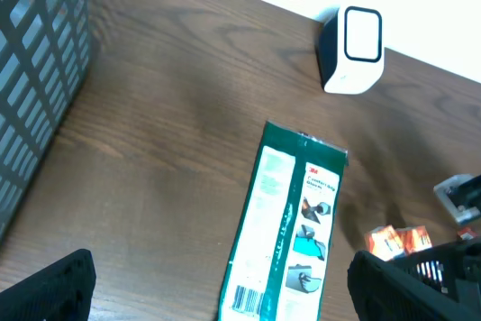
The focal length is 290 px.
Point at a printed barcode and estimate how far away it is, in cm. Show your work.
Pixel: (247, 303)
Opposite edges: (234, 297), (260, 304)
Apparent size = √((260 − 234)² + (304 − 297)²) = 27 px
Actual size ≈ 3.4 cm
Distance = focal length × actual size / apparent size = 290 × 3.4 / 27 = 36.5 cm
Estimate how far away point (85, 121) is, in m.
0.391
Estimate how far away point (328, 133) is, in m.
0.483
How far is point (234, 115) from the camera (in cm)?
44.9
